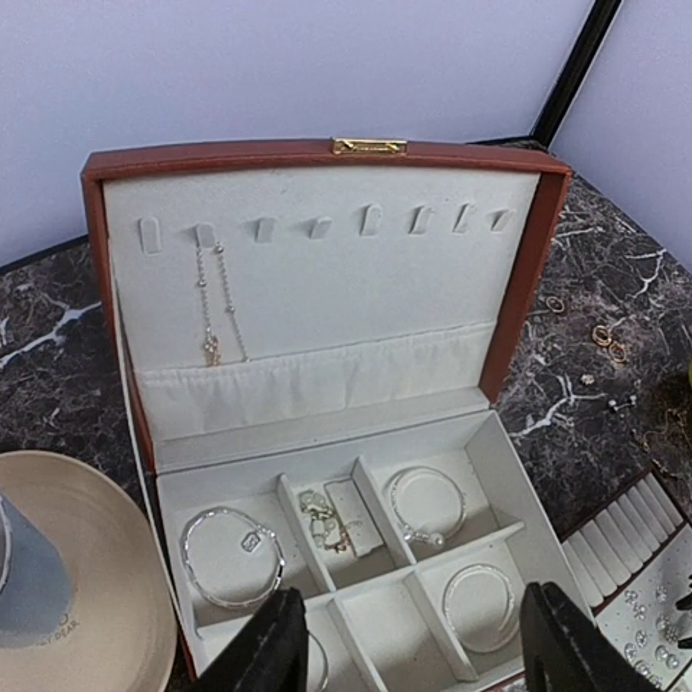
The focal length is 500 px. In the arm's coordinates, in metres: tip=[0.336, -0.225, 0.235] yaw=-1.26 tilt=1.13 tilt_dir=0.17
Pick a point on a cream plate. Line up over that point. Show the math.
Cream plate: pixel (114, 645)
Spot straight below the gripper: (313, 663)
Offset right in the picture: about -0.123 m
Offset up in the picture: about -0.010 m (as if seen from straight overhead; perspective puts the point's pixel above the landing spot)
Picture right, in the arm's axes = (cos(yaw), sin(yaw)) = (cos(-1.26), sin(-1.26)) = (0.306, -0.952)
Picture up, in the arm's axes = (-sin(yaw), cos(yaw)) = (0.952, 0.306)
Move = offset right * picture right + offset up * picture up = -0.123 * (0.306, -0.952) + (-0.010) * (0.952, 0.306) = (-0.047, 0.114) m
Goal = tip + move = (0.336, -0.225) + (-0.047, 0.114) = (0.289, -0.111) m
Distance to move = sqrt((-0.047)^2 + 0.114^2) = 0.123 m
Already lined up (within 0.02 m)? 0.123 >= 0.02, so no
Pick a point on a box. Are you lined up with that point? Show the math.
Box: pixel (351, 280)
Spot straight below the gripper: (313, 663)
Offset right in the picture: about -0.012 m (as if seen from straight overhead; perspective puts the point's pixel right of the landing spot)
Offset up in the picture: about 0.170 m
Picture right, in the arm's axes = (cos(yaw), sin(yaw)) = (cos(-1.26), sin(-1.26)) = (0.306, -0.952)
Picture up, in the arm's axes = (-sin(yaw), cos(yaw)) = (0.952, 0.306)
Move = offset right * picture right + offset up * picture up = -0.012 * (0.306, -0.952) + 0.170 * (0.952, 0.306) = (0.158, 0.063) m
Goal = tip + move = (0.336, -0.225) + (0.158, 0.063) = (0.494, -0.162) m
Distance to move = sqrt(0.158^2 + 0.063^2) = 0.170 m
Lined up (within 0.02 m)? 0.170 >= 0.02, so no
